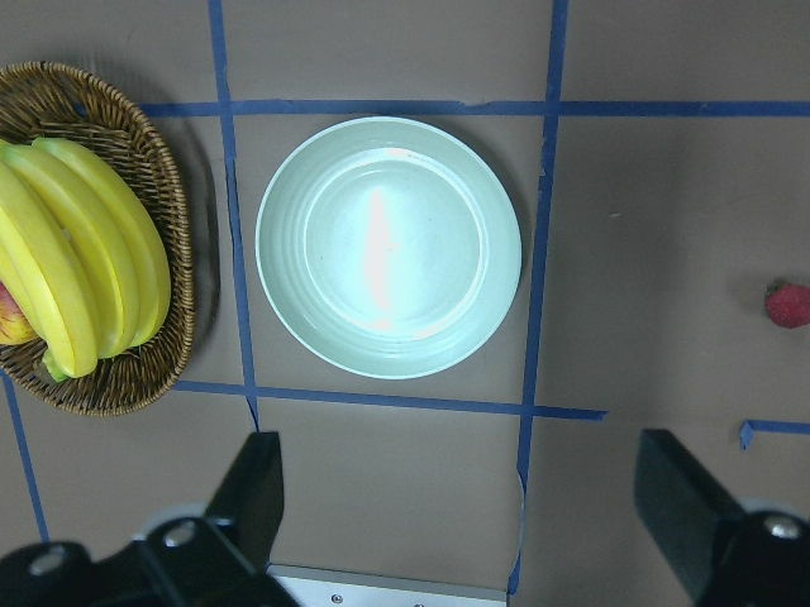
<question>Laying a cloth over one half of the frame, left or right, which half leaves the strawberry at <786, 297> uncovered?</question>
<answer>left</answer>
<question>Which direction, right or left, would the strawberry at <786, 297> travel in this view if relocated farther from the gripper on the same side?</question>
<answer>right</answer>
